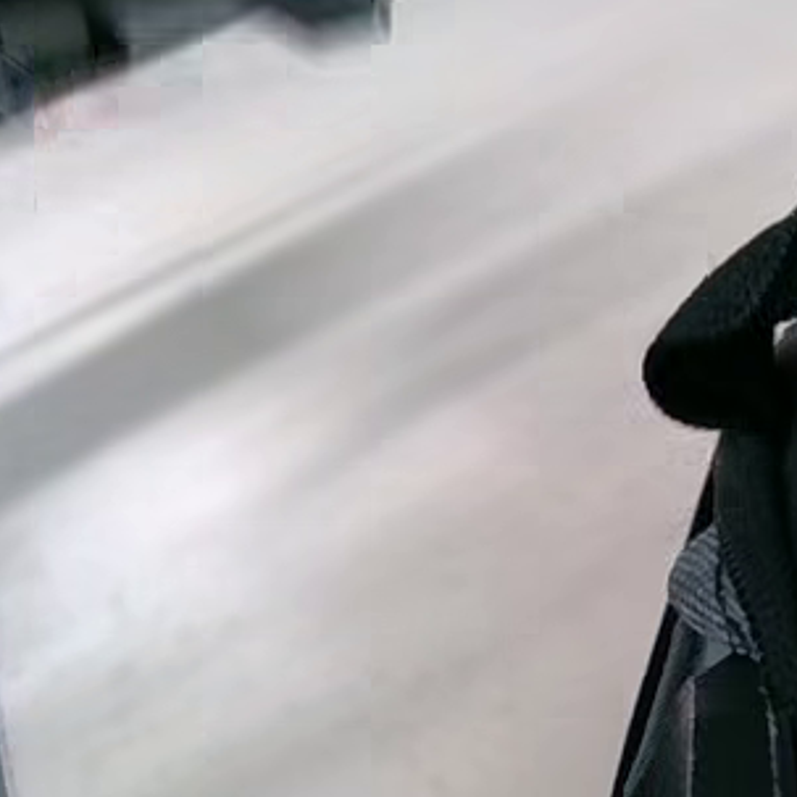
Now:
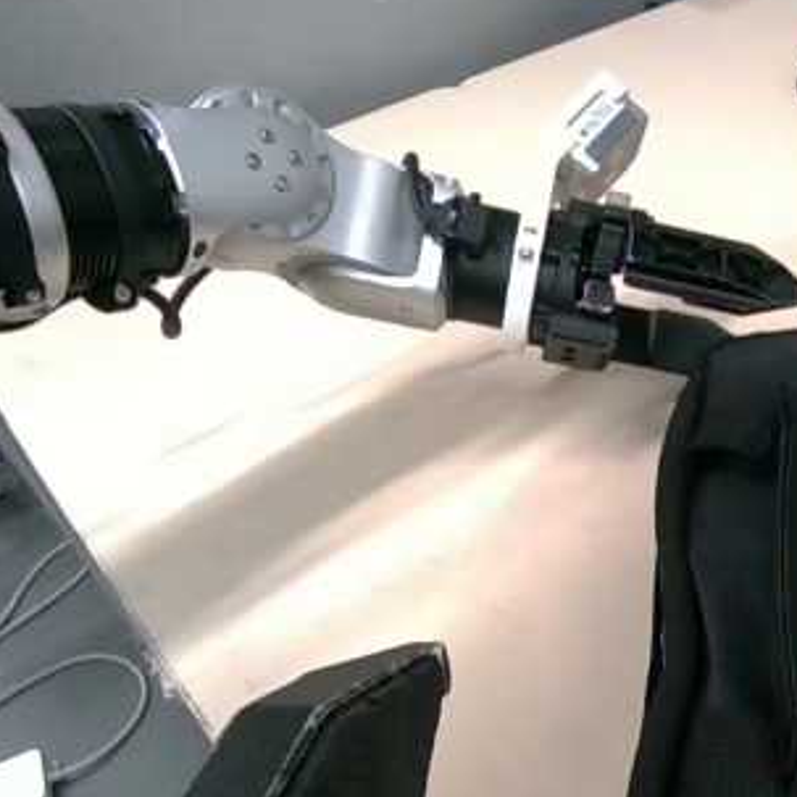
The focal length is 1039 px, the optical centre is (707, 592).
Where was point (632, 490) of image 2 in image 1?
[657, 609]
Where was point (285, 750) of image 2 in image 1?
on the gripper
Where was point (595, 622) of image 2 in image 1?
out of view
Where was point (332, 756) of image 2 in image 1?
on the gripper
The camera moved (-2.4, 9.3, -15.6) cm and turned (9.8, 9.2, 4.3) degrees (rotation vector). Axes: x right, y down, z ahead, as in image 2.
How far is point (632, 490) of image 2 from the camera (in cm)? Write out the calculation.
In image 1: (657, 609)
Lens distortion: small
Without the rotation = (657, 609) rotated by (-9.8, -9.2, -4.3) degrees = (493, 802)
Disparity in y = 802 - 490 = 312 px
Pixels from centre = 802 - 592 = 210 px
Depth = (focal length · move down - pixels from centre · move ahead) / disparity = (1039 · 9.3 - 210 · (-15.6)) / 312 = (9662.7 - (-3276)) / 312 = 12938.7 / 312 = 41.5 cm
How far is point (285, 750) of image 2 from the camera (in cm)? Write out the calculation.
In image 1: it moves with the camera, so can't triangulate
Depth by eye ≈ 7.3 cm
